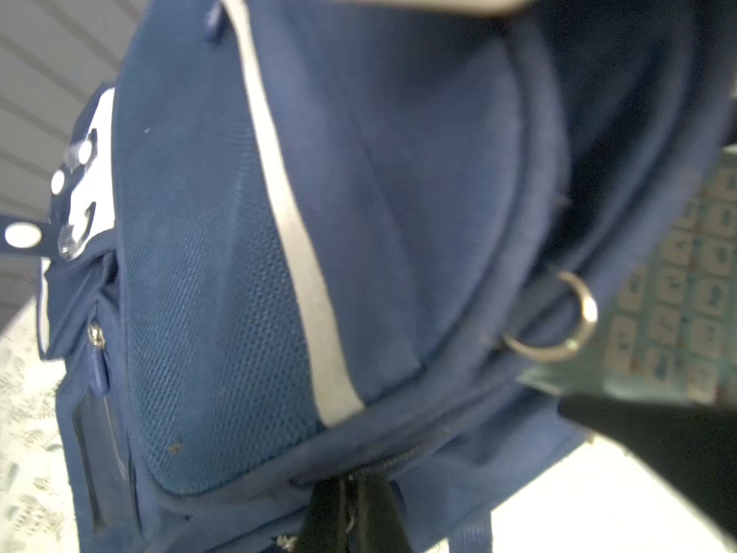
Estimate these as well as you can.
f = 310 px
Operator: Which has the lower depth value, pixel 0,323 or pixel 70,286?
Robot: Going with pixel 70,286.
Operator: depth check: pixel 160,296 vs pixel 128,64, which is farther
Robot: The more distant is pixel 128,64.
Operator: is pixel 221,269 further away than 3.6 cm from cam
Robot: yes
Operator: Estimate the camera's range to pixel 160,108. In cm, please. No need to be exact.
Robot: 13 cm, roughly.
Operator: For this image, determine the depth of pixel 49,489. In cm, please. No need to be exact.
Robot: Roughly 31 cm.
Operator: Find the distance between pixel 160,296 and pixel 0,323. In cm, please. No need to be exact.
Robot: My estimate is 65 cm.
